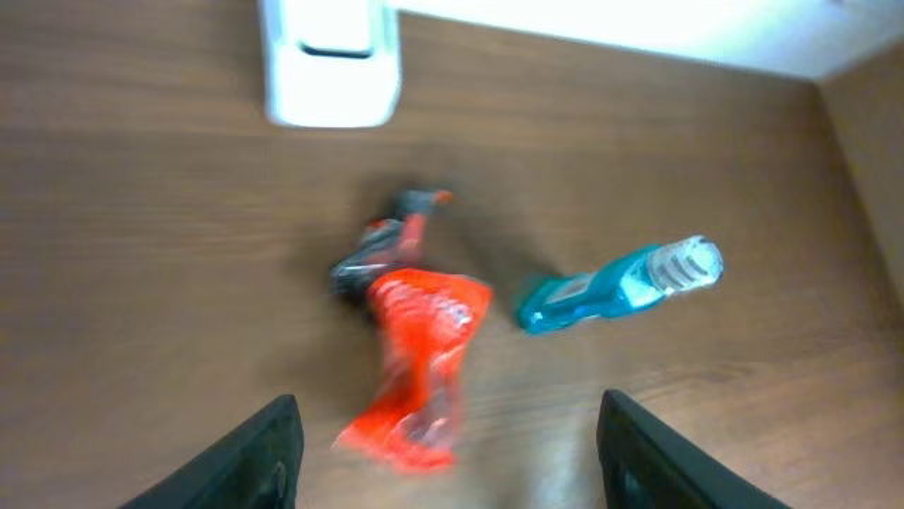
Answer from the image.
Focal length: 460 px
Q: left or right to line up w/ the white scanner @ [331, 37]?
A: left
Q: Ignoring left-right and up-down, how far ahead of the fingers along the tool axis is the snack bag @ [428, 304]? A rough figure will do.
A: 0.21 metres
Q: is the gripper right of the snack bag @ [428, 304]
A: yes
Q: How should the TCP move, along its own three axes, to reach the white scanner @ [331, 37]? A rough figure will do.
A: 0.09 metres to the left, 0.07 metres up, 0.30 metres forward
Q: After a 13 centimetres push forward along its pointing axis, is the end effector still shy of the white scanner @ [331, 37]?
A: yes
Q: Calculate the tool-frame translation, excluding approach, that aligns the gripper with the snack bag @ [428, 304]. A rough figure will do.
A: 0.02 metres to the left, 0.10 metres down
